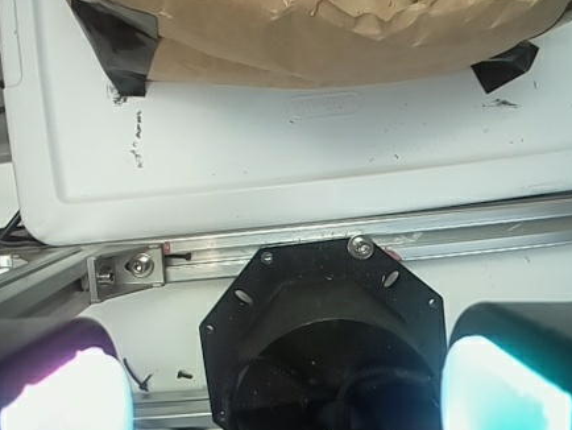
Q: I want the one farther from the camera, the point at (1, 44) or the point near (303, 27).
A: The point at (1, 44).
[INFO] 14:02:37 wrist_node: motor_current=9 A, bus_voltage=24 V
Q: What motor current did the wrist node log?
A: 9 A
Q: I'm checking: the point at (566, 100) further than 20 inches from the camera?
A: No.
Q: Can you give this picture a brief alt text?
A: Brown paper on white plastic beside metal rails
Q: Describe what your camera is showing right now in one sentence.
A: A crumpled brown paper-like item with black tape at its corners sits on a white plastic surface, with metal rails and a black octagonal plate below it and two brightly lit gripper fingers at the bottom edges.
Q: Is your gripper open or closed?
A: It looks open, with the two fingers well apart.
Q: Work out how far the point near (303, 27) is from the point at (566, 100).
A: Roughly 8.6 inches.
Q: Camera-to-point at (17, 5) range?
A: Roughly 10.9 inches.
